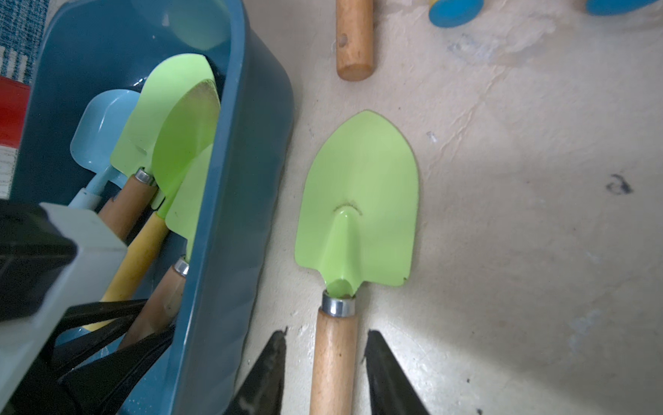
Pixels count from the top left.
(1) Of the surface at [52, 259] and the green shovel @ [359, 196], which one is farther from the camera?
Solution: The green shovel @ [359, 196].
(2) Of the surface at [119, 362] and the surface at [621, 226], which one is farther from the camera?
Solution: The surface at [119, 362].
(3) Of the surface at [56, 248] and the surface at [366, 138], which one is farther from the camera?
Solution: The surface at [366, 138].
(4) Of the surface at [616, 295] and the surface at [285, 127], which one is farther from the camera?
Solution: The surface at [285, 127].
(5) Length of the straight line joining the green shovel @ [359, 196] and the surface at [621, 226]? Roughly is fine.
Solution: Around 4 in.
